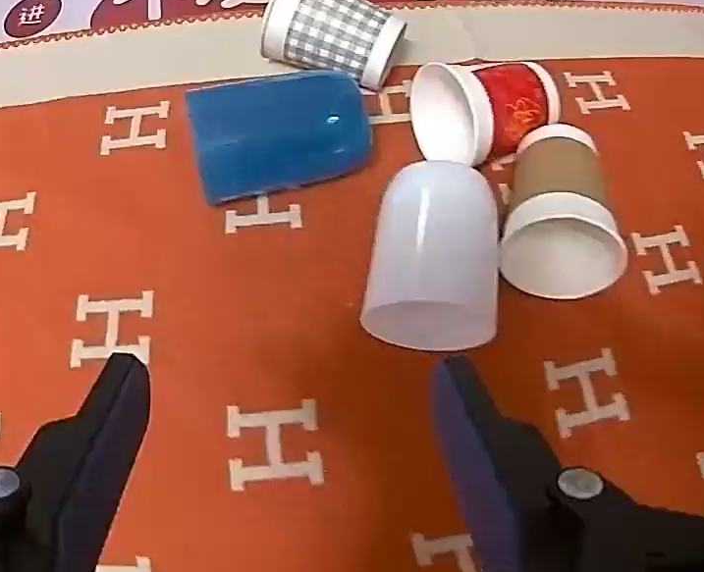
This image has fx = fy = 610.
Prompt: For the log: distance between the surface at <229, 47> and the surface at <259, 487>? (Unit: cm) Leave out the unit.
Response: 32.1

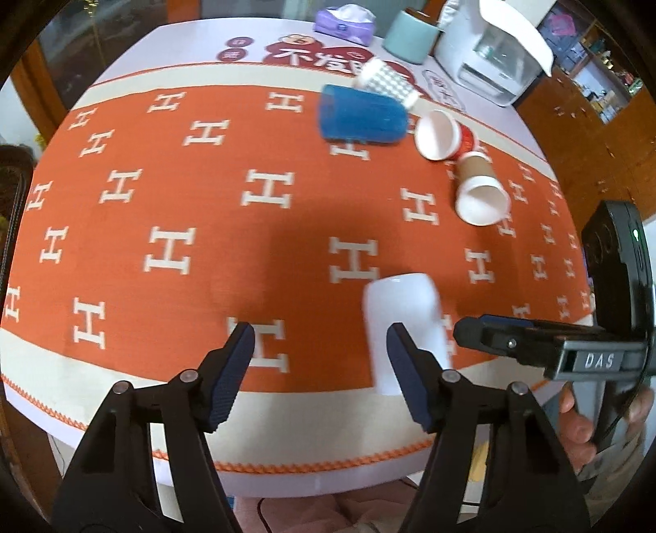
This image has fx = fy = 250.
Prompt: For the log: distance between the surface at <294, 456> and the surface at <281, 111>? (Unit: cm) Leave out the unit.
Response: 38.8

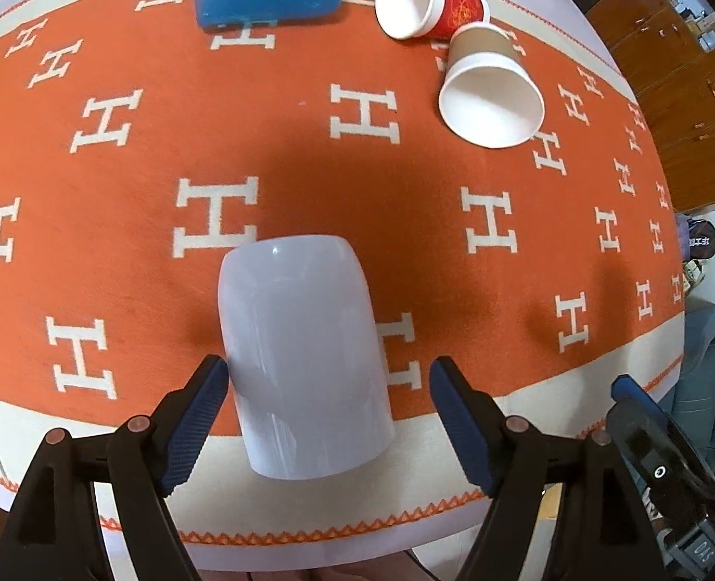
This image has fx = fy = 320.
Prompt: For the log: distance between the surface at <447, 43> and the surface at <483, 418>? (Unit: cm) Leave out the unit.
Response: 29.2

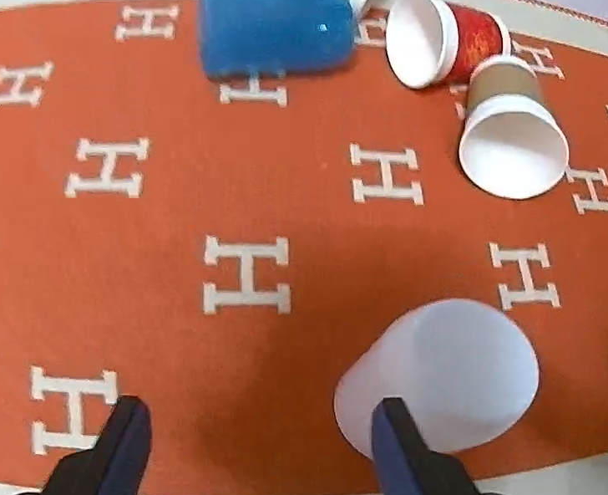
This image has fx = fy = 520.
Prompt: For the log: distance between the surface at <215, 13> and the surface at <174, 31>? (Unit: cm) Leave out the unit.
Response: 8.6

